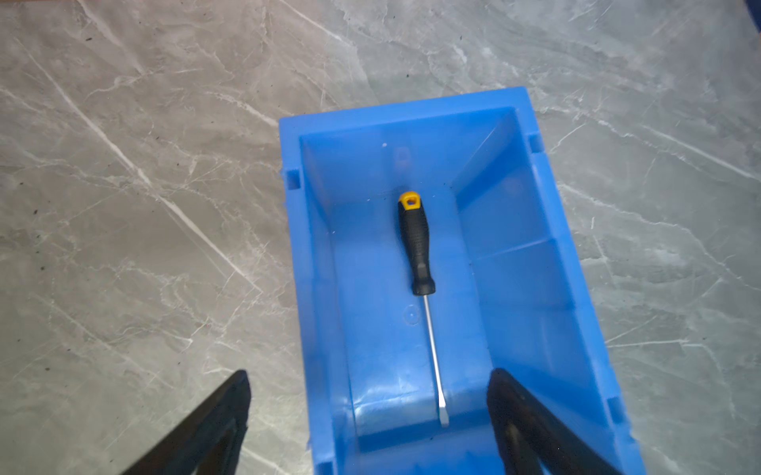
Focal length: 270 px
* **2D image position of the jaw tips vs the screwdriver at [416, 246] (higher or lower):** lower
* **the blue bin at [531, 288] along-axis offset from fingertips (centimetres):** 7.6
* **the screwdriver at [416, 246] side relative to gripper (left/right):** right
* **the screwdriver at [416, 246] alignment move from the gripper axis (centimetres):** 4.1 right / 2.7 down
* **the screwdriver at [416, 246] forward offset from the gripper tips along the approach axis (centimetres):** 14.2
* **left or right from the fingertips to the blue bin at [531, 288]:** right
